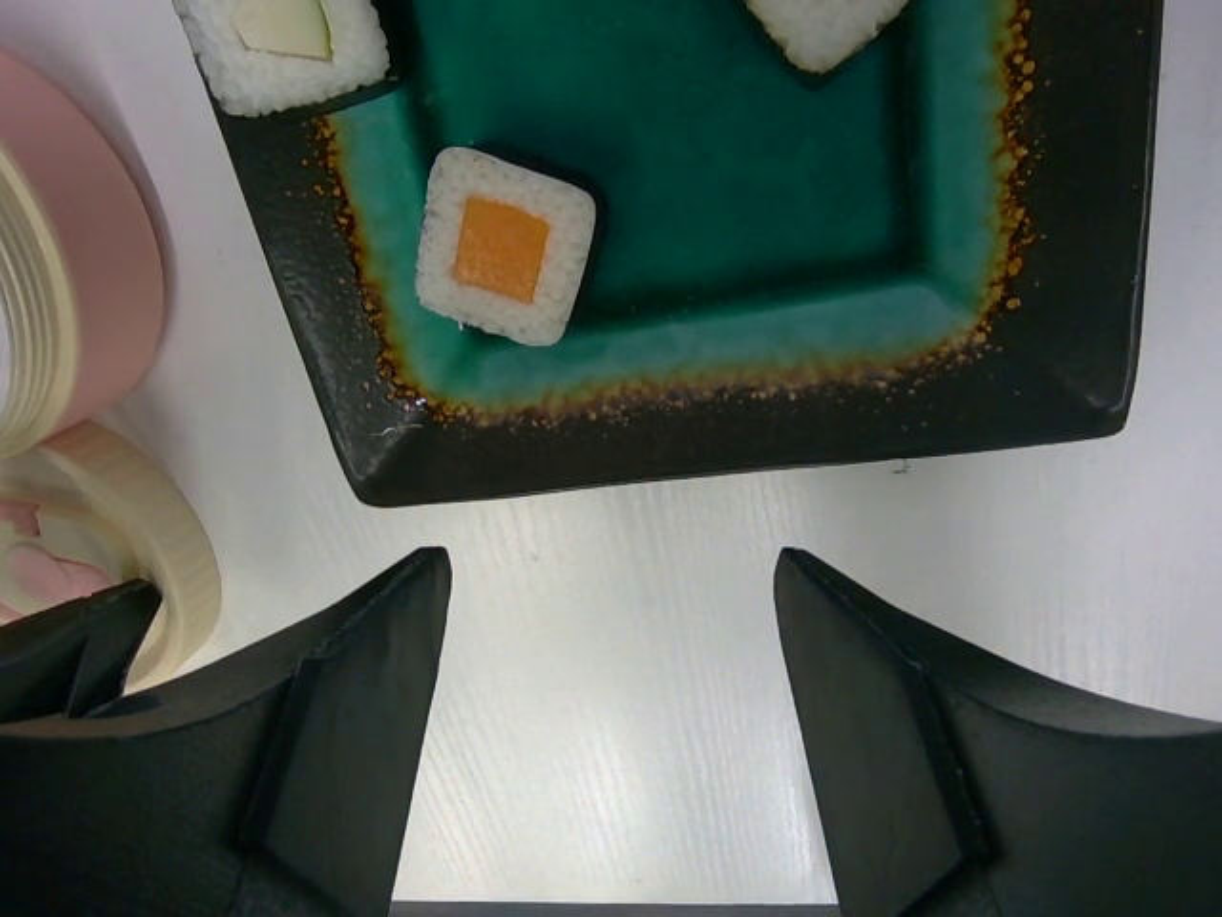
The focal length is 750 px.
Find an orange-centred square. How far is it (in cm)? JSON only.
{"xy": [503, 239], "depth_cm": 17.5}
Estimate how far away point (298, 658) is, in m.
0.089
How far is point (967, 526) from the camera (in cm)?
22.0
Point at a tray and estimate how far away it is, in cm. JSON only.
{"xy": [881, 258], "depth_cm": 18.2}
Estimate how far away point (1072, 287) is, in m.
0.166
